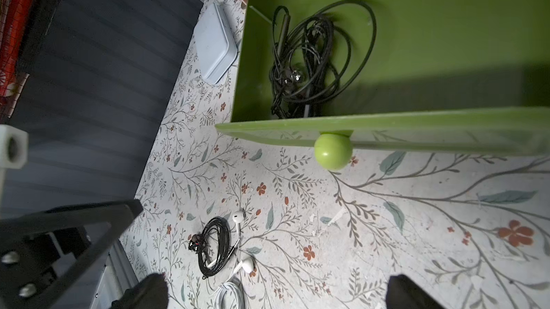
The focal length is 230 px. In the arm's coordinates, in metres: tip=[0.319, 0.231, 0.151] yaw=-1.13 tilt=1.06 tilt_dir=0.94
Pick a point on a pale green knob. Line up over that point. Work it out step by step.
Pale green knob: pixel (334, 149)
Spot straight below the gripper: (390, 275)
Offset right in the image ≈ 0.012 m, after correcting for the viewing angle (in raw pixels, the point is left of the landing spot)
Offset up in the image ≈ 0.066 m
Image right, in the arm's axes = (cos(yaw), sin(yaw)) = (cos(-1.13), sin(-1.13)) = (0.427, -0.904)
Image up, in the arm's axes = (-sin(yaw), cos(yaw)) = (0.904, 0.427)
Move = offset right × image right + offset up × image up = 0.012 × (0.427, -0.904) + 0.066 × (0.904, 0.427) = (0.065, 0.017) m
New position = tip + move = (0.319, 0.231) + (0.065, 0.017) = (0.384, 0.248) m
Length of the move = √(0.065² + 0.017²) = 0.067 m
Lined up before moving (within 0.02 m)? 0.067 ≥ 0.02, so no
